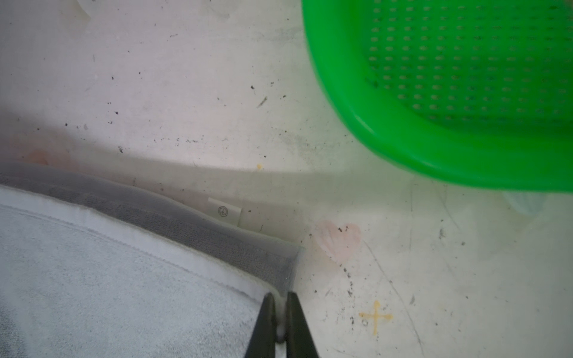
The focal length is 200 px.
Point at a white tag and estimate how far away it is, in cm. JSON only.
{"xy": [221, 210], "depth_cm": 17.2}
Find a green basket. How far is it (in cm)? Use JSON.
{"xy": [446, 80], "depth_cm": 15.0}
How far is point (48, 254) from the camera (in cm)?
16.9
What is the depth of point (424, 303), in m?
0.160
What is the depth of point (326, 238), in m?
0.166
